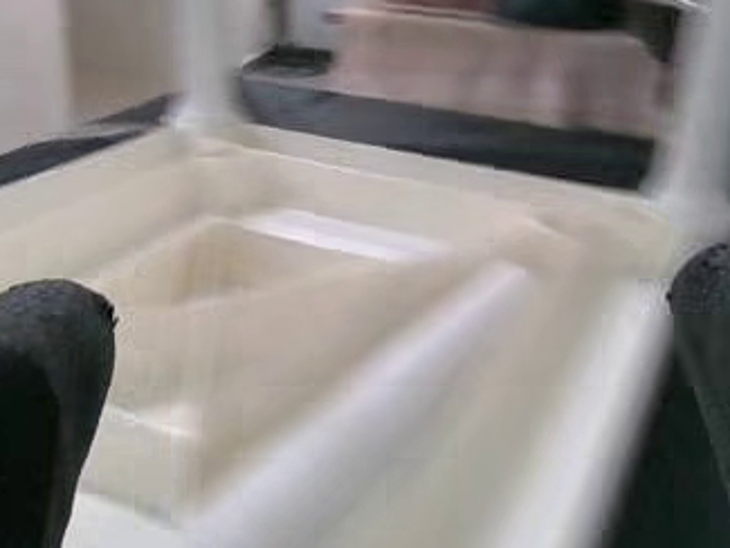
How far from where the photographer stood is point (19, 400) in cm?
7.7

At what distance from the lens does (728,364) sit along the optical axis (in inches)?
3.55

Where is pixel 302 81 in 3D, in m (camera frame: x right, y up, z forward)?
(-0.056, 0.174, 0.812)

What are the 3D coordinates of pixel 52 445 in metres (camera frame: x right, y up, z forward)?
(-0.028, -0.016, 0.083)

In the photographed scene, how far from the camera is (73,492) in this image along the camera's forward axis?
0.090 m

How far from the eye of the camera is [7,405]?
0.075 meters

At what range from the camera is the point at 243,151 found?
1.811 feet

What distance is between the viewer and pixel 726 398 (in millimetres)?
90

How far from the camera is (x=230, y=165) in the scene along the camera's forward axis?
54.0cm

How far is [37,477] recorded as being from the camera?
0.262 feet

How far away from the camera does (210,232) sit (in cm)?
41.3
